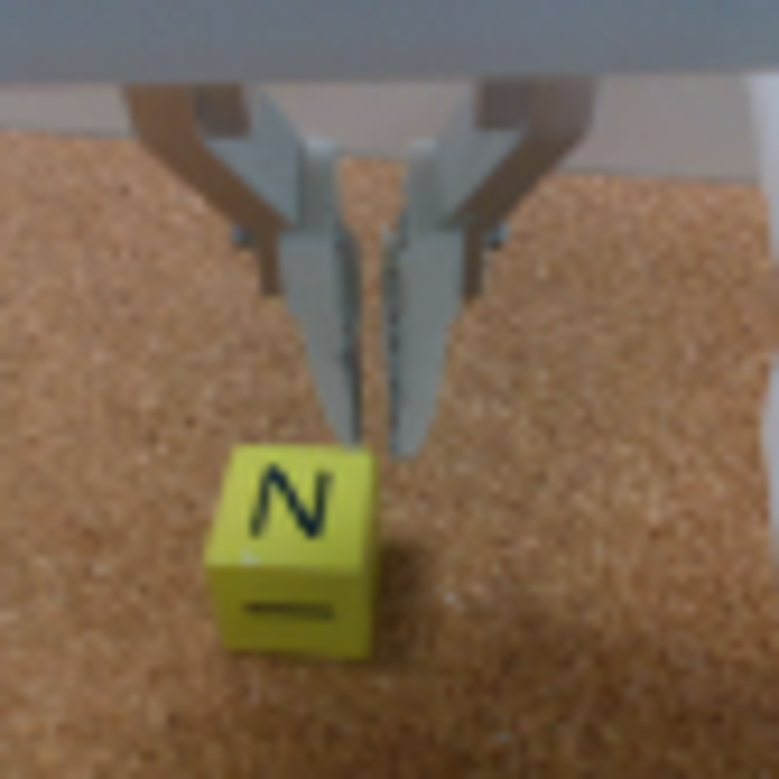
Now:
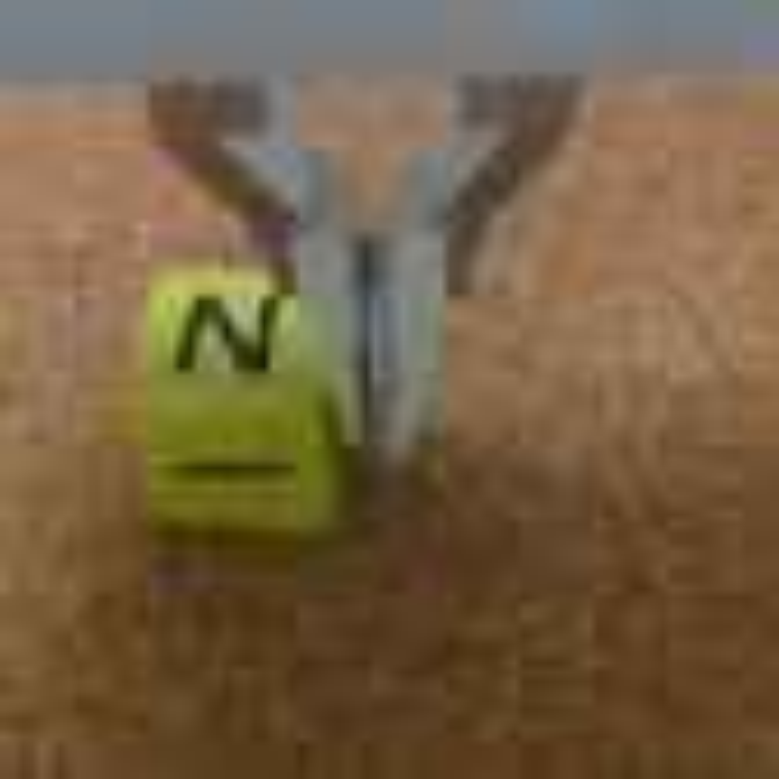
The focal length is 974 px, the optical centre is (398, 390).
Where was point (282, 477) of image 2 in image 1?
[330, 615]
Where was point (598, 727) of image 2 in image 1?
out of view
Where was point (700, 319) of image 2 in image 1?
[668, 469]
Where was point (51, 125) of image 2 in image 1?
[125, 301]
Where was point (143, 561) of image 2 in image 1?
[213, 683]
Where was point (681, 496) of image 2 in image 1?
[652, 624]
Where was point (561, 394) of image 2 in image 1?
[552, 535]
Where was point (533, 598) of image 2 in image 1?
[530, 713]
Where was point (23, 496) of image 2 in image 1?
[113, 630]
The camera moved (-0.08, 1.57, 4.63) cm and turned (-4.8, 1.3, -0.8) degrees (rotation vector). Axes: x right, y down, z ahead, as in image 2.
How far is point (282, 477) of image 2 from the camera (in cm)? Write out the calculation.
In image 1: (330, 615)
Lens distortion: small
With the camera's turn undone = (330, 615) rotated by (4.8, -1.3, 0.8) degrees = (306, 530)
Disparity in y = 530 − 477 = 53 px
Pixels from centre = 530 − 390 = 140 px
Depth = (focal length × move down − pixels from centre × move ahead) / disparity = (974 × 1.57 − 140 × 4.63) / 53 = (1529.18 − 648.2) / 53 = 880.98 / 53 = 16.6 cm
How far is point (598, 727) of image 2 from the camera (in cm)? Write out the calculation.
In image 1: out of view, so can't triangulate
Depth ≈ 15.9 cm
